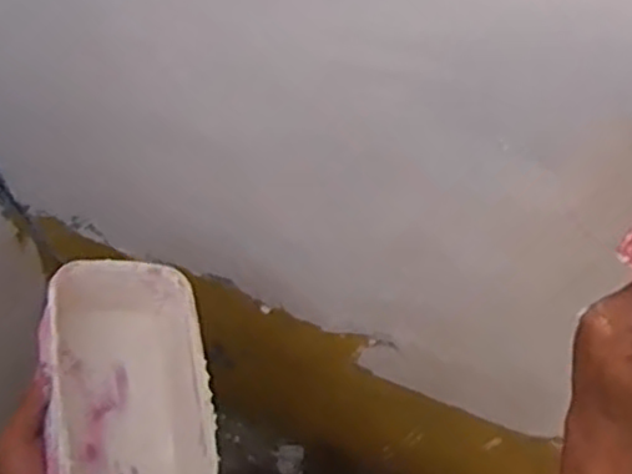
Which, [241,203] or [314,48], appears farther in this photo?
[241,203]

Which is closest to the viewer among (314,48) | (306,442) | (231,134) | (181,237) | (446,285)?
(314,48)

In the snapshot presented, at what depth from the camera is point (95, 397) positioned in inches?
25.54

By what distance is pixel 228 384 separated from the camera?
153.2 cm

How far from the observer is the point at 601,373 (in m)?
0.406

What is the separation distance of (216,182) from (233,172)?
0.110 feet

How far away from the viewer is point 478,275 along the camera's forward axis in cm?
73.7

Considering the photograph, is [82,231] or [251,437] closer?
[82,231]

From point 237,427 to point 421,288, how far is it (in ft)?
2.822

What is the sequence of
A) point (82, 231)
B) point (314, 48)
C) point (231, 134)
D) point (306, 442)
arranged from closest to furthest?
1. point (314, 48)
2. point (231, 134)
3. point (82, 231)
4. point (306, 442)

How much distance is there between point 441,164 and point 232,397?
105.5cm

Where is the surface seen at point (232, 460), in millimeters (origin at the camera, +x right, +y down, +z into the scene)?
(-148, 397, 1470)

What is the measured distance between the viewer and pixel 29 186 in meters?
0.886

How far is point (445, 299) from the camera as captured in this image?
0.788 m

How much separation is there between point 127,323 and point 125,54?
0.753 feet

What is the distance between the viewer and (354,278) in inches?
31.50

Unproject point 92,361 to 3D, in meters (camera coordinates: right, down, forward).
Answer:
(-0.181, 0.101, 0.678)

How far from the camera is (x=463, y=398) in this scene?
3.256 ft

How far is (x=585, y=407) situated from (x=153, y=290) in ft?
1.266

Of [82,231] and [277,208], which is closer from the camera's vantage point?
[277,208]

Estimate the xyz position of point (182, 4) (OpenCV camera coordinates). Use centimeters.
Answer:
(-8.1, -14.1, 51.1)

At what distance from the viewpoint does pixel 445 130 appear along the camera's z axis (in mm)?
532

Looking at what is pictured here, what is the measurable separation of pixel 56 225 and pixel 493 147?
60.3cm
